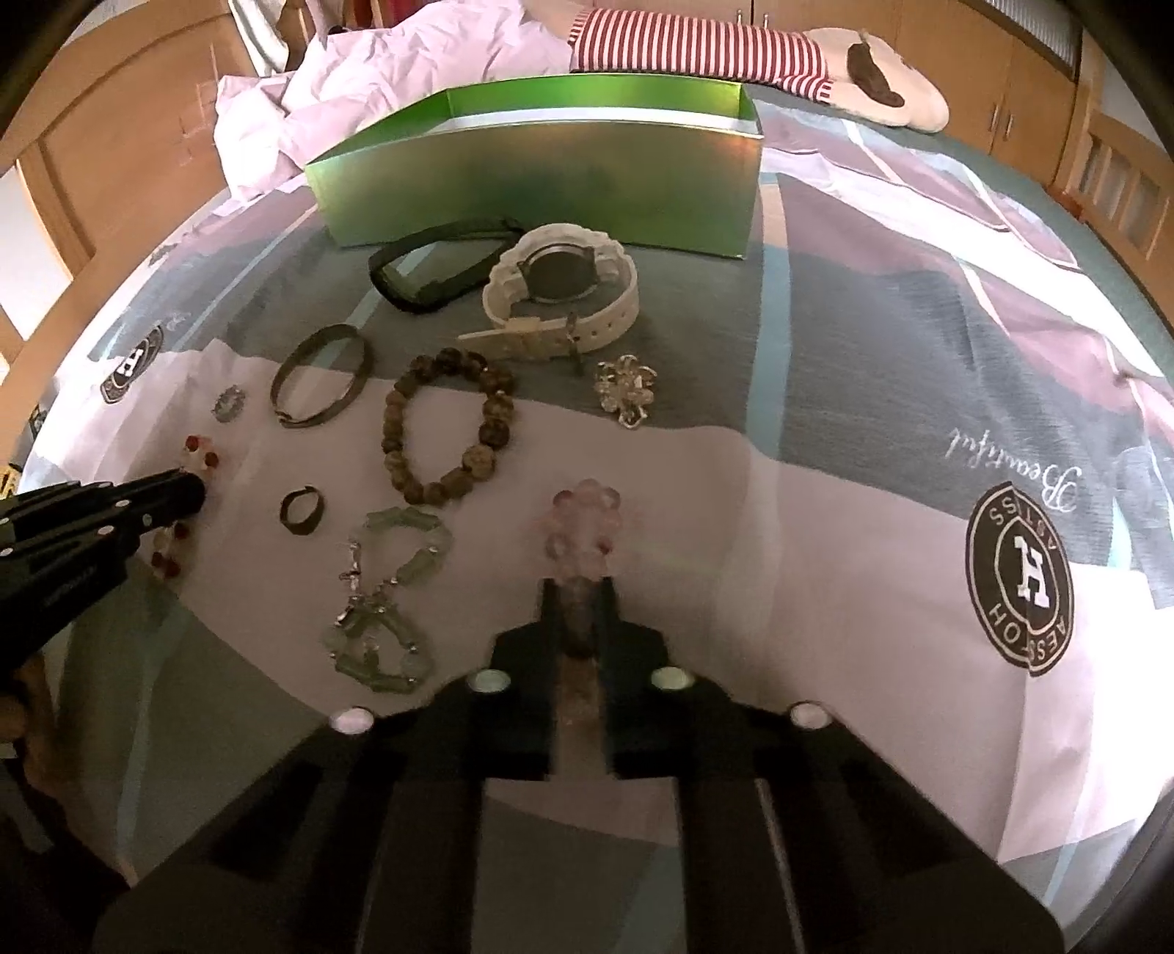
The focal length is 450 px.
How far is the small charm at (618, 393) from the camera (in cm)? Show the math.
Actual size ≈ 2.2 cm
Edges: (605, 411), (642, 365)
Size in pixels = √((642 - 605)² + (411 - 365)²) = 59 px
Distance = focal length · actual size / size in pixels = 450 · 2.2 / 59 = 16.8 cm
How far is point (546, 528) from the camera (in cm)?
13.9
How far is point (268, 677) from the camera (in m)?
0.115
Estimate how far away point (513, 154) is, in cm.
18.2
